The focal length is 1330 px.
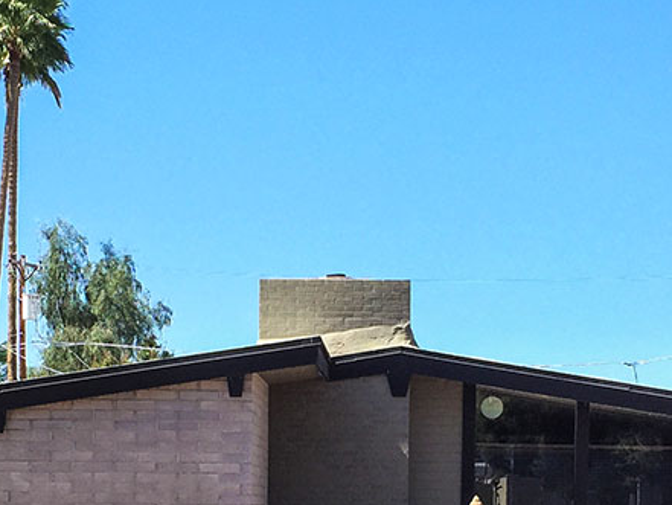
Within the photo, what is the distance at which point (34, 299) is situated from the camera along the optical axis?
4853 cm

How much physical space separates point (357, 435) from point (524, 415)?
1986mm

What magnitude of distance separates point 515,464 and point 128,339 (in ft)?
113

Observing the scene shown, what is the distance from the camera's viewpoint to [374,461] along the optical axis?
15.0 metres

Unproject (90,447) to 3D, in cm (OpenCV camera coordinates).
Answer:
(-253, 202, 1359)

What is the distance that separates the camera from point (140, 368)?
13396 mm

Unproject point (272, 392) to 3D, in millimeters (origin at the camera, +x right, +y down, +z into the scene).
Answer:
(-749, 1648, 15449)

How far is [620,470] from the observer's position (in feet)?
49.8

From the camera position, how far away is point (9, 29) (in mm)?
33989

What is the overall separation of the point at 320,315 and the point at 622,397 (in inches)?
246

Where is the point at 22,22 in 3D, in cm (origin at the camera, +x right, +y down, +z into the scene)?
(-784, -569, 3404)

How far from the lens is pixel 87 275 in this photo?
161 feet

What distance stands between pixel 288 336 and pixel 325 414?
4.87m

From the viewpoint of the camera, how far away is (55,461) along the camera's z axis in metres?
13.6

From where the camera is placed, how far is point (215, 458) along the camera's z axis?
44.4 feet

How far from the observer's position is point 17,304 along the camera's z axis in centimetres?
4055
